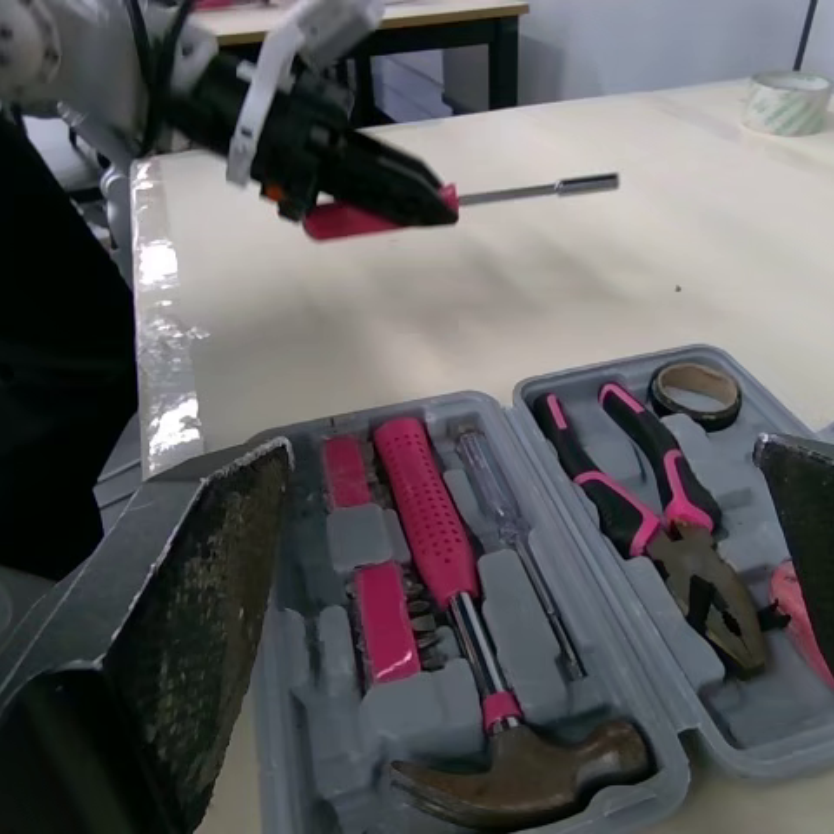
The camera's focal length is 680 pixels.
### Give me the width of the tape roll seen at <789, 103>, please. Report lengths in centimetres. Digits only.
7.4

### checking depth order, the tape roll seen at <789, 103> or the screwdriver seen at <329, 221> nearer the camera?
screwdriver

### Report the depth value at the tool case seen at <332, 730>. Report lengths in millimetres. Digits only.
216

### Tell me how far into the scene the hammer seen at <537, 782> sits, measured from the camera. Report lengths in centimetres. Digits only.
19.1

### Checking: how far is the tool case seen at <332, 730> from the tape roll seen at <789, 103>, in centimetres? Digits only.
69.1

